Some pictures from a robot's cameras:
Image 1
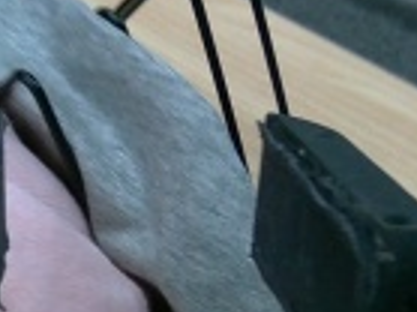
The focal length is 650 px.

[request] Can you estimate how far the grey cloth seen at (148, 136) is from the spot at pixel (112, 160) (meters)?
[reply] 0.012 meters
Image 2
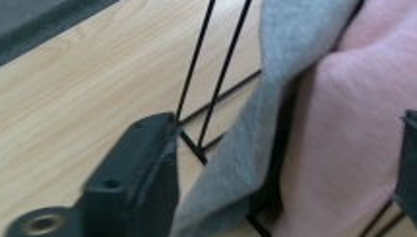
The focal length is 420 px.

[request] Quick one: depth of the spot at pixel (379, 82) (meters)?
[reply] 0.135 meters
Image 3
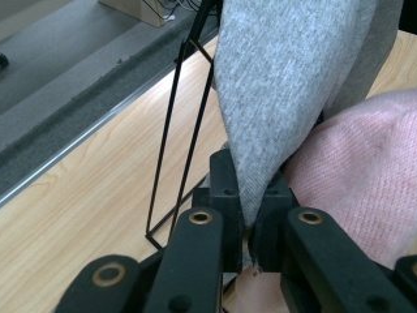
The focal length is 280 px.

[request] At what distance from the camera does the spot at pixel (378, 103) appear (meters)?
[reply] 0.123 meters
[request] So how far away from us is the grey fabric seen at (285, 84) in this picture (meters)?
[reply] 0.082 meters
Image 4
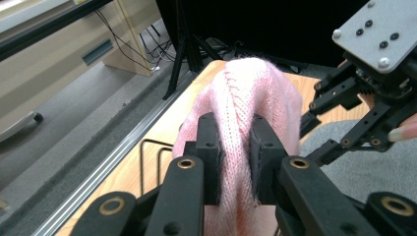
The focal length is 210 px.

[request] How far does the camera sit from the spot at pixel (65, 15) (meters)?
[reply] 0.788 meters
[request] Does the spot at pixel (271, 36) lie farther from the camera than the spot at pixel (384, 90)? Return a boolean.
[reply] True
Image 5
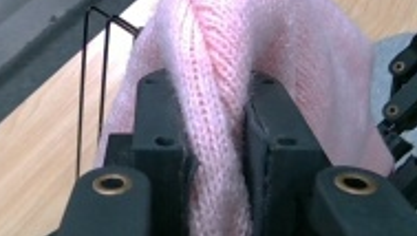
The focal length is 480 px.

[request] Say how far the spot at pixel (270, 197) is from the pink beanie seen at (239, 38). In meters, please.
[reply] 0.032 meters
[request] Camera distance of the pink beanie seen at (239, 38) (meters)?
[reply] 0.095 meters
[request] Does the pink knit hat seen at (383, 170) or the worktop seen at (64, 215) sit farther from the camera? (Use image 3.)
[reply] The worktop
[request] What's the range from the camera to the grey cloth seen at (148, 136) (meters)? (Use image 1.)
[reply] 0.173 meters
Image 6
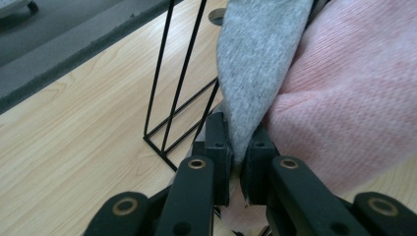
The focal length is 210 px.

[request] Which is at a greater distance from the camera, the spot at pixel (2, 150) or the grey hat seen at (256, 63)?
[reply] The spot at pixel (2, 150)
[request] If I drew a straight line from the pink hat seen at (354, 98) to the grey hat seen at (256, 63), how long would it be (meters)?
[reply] 0.034 meters
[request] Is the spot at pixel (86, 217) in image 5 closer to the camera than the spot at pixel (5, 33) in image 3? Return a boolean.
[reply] True
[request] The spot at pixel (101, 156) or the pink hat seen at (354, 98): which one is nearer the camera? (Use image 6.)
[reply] The pink hat seen at (354, 98)
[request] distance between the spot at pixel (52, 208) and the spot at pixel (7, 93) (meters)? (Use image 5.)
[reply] 1.080 meters
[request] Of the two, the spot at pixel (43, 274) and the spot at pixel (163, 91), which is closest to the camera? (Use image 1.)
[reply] The spot at pixel (43, 274)
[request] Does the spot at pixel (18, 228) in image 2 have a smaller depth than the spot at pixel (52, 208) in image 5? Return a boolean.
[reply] True
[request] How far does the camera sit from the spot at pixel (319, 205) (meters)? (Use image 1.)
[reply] 0.084 meters
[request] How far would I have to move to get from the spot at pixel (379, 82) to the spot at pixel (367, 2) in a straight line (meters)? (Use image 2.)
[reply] 0.040 meters
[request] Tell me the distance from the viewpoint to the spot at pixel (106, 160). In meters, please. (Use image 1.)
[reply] 0.175 meters
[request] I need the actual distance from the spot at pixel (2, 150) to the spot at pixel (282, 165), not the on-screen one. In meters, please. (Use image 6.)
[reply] 0.308 meters
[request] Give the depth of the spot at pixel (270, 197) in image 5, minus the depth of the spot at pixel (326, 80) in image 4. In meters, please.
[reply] -0.148 meters
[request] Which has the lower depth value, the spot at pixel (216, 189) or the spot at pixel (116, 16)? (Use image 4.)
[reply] The spot at pixel (216, 189)
